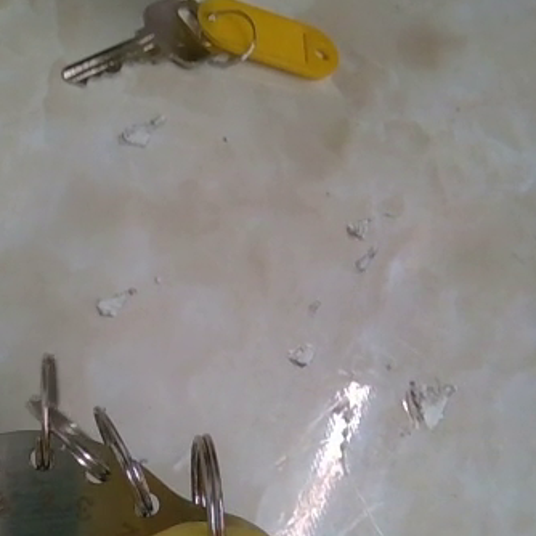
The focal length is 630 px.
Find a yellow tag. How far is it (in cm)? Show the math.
Pixel: (276, 42)
Endpoints: (197, 15), (337, 62)
Size in pixels = sqrt((337 - 197)^2 + (62 - 15)^2) = 148 px
Real size: about 4.9 cm
Depth = focal length * real size / size in pixels = 630 * 4.9 / 148 = 20.9 cm
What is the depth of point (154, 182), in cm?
17.8
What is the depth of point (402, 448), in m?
0.179
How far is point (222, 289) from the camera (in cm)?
17.5
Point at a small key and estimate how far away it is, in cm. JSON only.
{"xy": [169, 34], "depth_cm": 19.1}
